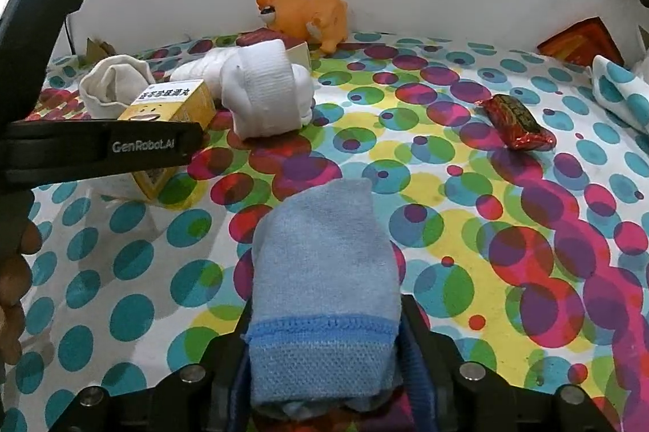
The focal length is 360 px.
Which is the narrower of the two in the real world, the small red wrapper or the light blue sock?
the small red wrapper
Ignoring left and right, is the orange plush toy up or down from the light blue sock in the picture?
up
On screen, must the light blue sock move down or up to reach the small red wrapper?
up
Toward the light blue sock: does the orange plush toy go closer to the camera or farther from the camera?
closer
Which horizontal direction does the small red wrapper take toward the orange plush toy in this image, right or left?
left
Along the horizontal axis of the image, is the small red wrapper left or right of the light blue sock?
right
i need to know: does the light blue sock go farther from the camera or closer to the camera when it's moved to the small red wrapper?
farther
